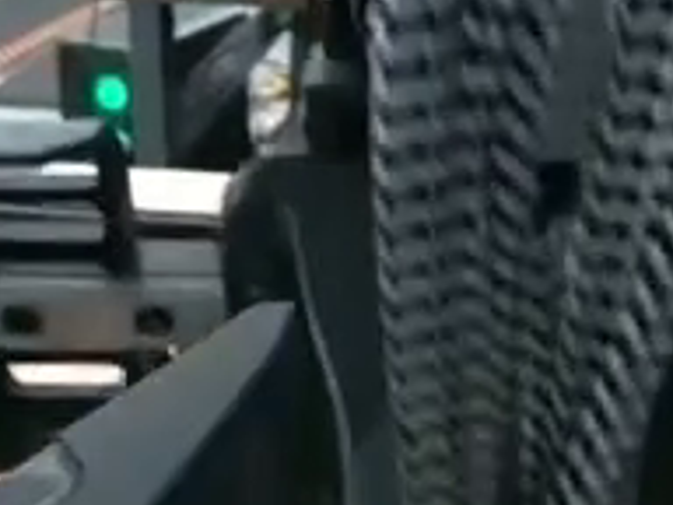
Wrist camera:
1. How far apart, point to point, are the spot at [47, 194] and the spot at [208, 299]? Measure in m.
about 0.033 m
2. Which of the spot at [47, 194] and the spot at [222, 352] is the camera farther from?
the spot at [47, 194]
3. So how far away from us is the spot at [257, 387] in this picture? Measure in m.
about 0.089 m
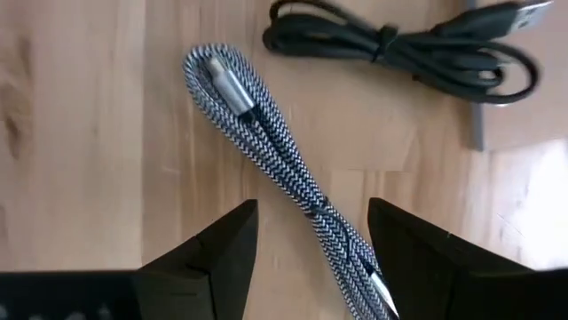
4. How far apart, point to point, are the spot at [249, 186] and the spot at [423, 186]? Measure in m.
about 0.089 m
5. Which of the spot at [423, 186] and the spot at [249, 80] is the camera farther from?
the spot at [423, 186]
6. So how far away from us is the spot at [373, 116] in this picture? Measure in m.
about 0.140 m
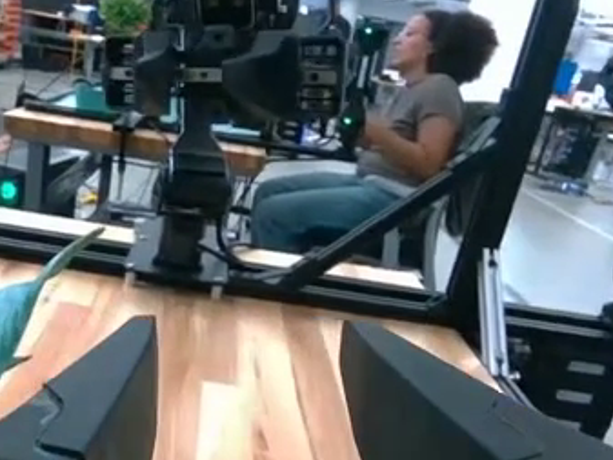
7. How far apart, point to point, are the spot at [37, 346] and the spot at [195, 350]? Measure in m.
about 0.155 m
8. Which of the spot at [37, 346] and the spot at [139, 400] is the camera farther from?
the spot at [37, 346]
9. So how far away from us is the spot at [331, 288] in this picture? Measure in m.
about 0.790 m
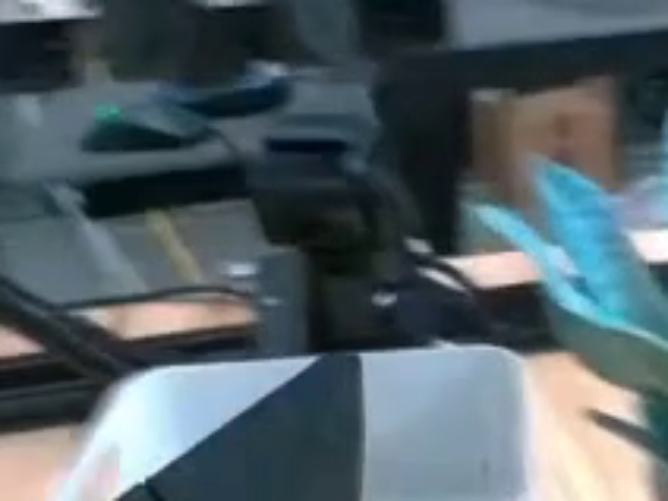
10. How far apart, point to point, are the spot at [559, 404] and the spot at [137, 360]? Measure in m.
about 0.261 m
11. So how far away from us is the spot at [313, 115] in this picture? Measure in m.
about 0.630 m
